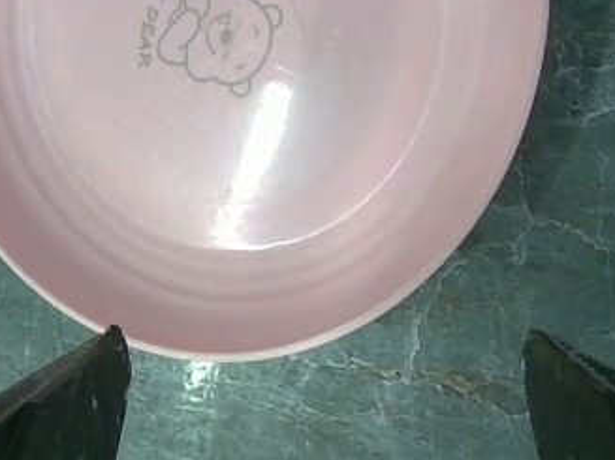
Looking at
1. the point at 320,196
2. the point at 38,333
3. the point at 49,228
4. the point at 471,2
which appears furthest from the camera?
the point at 38,333

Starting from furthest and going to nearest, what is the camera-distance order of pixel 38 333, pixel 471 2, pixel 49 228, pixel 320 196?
pixel 38 333, pixel 49 228, pixel 320 196, pixel 471 2

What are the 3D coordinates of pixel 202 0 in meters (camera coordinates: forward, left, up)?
(0.231, 0.033, 0.071)

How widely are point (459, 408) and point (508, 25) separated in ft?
0.379

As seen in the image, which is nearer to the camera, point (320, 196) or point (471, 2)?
point (471, 2)

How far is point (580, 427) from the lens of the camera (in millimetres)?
115

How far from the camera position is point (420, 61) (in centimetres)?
21.1

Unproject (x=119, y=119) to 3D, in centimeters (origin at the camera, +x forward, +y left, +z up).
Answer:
(24.7, 6.2, 3.7)

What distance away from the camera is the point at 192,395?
26.0cm

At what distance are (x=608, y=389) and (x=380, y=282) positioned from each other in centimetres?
10.3

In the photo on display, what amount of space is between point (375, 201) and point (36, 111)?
0.121 m

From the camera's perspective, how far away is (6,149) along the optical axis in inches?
9.87

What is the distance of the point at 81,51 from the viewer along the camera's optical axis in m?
0.247

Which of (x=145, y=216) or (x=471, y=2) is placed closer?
(x=471, y=2)

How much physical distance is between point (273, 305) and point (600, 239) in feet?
0.322

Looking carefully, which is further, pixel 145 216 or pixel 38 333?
pixel 38 333

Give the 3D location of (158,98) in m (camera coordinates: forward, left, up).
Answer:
(0.241, 0.048, 0.042)

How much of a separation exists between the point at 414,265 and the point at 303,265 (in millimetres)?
42

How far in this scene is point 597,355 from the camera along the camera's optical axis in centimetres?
21.1

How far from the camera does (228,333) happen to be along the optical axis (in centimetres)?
22.5

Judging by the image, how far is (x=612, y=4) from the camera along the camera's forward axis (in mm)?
197

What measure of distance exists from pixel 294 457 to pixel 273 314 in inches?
2.30

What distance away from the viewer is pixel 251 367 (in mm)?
251
